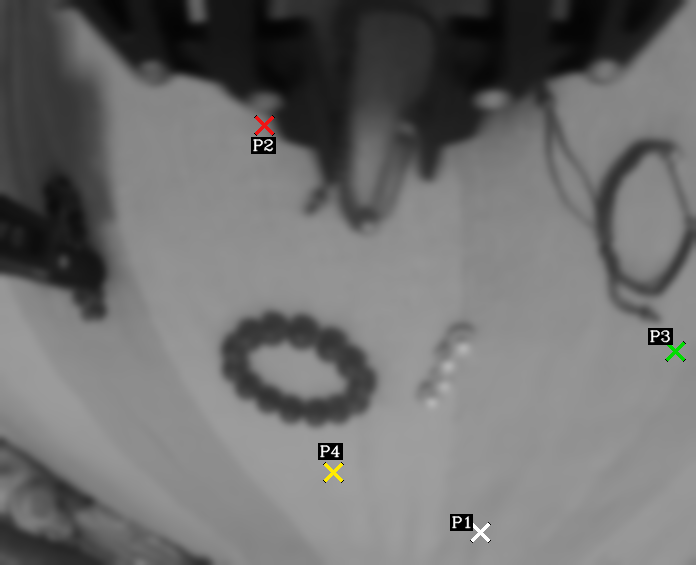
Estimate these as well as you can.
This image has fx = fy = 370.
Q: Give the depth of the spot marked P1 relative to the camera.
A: About 28.8 centimetres.
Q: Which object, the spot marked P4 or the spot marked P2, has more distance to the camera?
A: The more distant is the spot marked P4.
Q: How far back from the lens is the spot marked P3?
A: Roughly 15.1 centimetres from the viewpoint.
